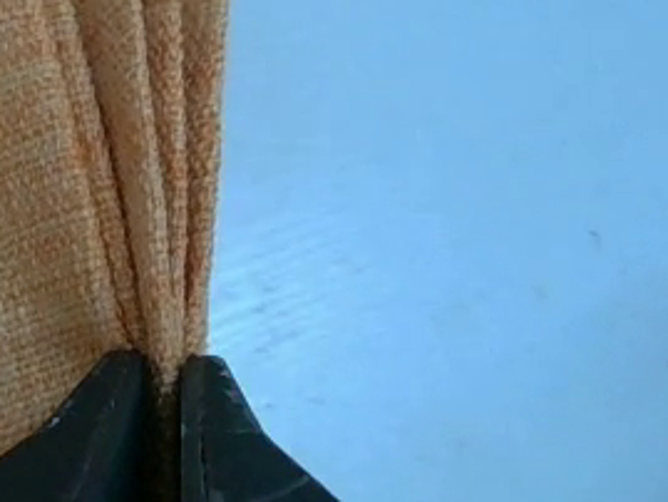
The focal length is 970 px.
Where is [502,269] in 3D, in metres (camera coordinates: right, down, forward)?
(0.044, 0.005, 0.264)

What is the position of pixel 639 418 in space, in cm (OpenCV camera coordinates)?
(8.0, 4.4, 26.6)

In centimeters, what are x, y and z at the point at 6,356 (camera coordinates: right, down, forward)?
(-5.2, 1.7, 15.0)

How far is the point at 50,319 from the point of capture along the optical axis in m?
0.153

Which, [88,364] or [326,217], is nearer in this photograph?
[88,364]

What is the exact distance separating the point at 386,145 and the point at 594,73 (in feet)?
0.258

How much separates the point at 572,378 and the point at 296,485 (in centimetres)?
18.2

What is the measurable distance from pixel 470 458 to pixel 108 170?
0.409 ft

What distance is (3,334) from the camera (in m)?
0.150

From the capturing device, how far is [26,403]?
5.93 inches

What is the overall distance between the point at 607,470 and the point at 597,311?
43mm

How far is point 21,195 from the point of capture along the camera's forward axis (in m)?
0.155

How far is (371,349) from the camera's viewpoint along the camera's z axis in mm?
240

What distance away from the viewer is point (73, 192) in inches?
6.13

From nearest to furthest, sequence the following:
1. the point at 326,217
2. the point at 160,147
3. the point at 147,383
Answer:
the point at 147,383 < the point at 160,147 < the point at 326,217

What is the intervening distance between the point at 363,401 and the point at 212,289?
4.5cm

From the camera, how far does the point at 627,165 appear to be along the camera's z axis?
29.4 centimetres

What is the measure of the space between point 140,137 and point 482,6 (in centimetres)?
15.9

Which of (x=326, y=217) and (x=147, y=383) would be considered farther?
(x=326, y=217)

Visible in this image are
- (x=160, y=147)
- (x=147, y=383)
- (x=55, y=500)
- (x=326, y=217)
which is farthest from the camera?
(x=326, y=217)

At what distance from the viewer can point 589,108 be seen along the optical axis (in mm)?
296

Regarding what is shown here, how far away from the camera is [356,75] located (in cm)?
26.5

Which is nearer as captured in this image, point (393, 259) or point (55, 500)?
point (55, 500)
